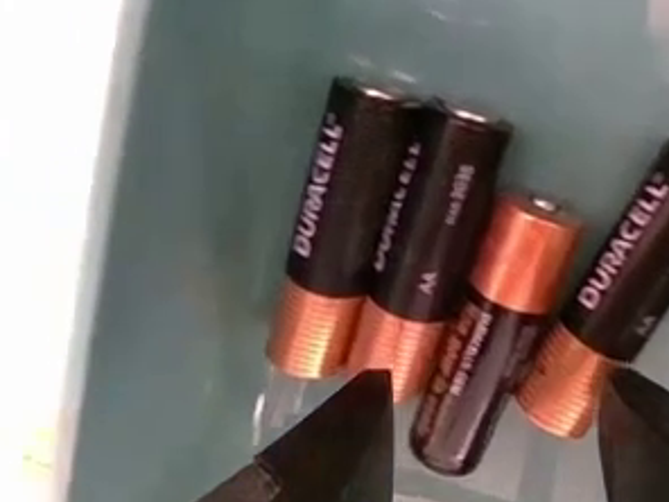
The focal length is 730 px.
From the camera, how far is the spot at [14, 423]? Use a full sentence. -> The picture puts the spot at [14, 423] at a depth of 0.165 meters.
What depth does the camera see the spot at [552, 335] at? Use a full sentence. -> Along the camera's viewing axis, the spot at [552, 335] is 0.115 meters out.
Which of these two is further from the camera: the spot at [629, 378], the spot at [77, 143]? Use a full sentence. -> Measured from the camera, the farther of the spot at [629, 378] and the spot at [77, 143] is the spot at [77, 143].
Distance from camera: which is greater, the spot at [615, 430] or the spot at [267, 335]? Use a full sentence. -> Looking at the spot at [615, 430] and the spot at [267, 335], the one further back is the spot at [267, 335].
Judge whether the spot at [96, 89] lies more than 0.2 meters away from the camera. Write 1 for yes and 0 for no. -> 0
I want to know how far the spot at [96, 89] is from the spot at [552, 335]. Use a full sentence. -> Between the spot at [96, 89] and the spot at [552, 335], the distance is 0.088 meters.
